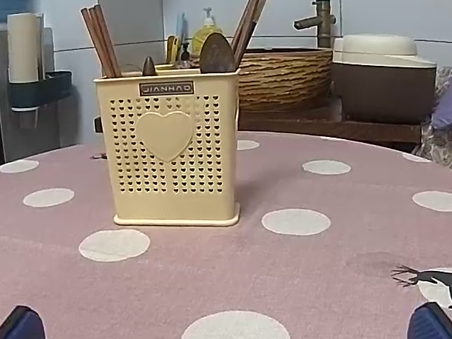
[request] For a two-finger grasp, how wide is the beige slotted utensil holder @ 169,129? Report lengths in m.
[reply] Roughly 0.132 m.
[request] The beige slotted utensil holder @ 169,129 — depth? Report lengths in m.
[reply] Roughly 0.437 m.
